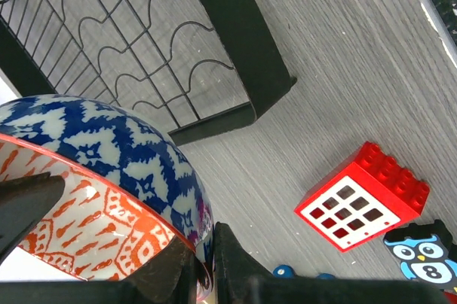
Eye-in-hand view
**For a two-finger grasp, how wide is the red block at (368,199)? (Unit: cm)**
Around 6.7 cm, I'd say.

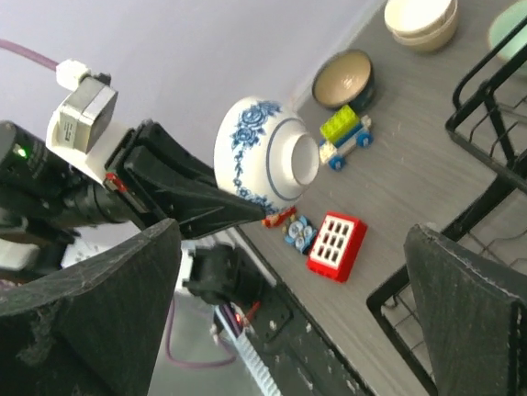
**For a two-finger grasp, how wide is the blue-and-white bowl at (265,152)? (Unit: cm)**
Around 9.3 cm, I'd say.

